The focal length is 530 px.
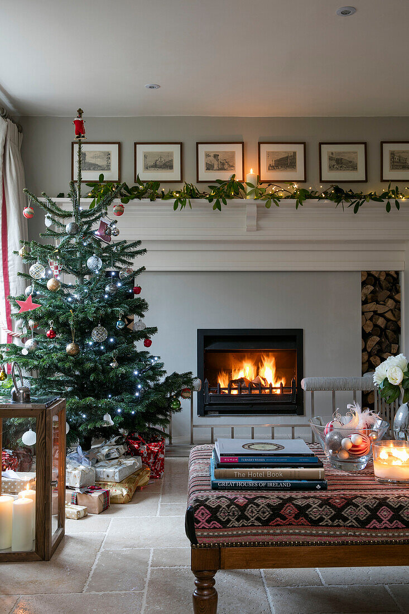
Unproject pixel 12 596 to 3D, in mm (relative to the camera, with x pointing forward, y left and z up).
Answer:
(1776, 646, -974)

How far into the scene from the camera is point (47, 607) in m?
1.70

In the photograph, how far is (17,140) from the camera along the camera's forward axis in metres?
4.17

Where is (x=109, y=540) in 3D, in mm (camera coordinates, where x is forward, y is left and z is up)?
(2283, 410, -1008)

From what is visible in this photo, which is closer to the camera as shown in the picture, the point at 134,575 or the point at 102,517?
the point at 134,575

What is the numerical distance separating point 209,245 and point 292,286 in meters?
0.78

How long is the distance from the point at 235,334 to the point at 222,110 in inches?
71.6

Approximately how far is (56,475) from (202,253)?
2548 mm

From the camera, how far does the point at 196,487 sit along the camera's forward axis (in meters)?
1.61

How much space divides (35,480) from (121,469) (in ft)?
3.08

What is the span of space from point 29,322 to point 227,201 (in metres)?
1.87

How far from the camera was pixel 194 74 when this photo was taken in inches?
142

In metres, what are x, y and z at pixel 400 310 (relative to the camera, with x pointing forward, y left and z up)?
(4.50, -1.67, -0.03)

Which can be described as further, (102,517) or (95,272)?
(95,272)

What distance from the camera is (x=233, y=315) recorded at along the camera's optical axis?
4434 mm

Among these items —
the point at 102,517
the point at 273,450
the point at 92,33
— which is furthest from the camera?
the point at 92,33

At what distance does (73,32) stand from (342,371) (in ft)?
10.5

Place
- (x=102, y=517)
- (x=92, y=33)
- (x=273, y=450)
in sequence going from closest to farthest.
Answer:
(x=273, y=450) < (x=102, y=517) < (x=92, y=33)

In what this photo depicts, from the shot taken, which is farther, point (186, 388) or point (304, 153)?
point (304, 153)

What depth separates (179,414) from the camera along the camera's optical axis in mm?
4410

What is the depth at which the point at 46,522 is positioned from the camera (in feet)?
6.58

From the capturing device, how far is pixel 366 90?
12.7ft

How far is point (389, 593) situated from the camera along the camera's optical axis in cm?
178
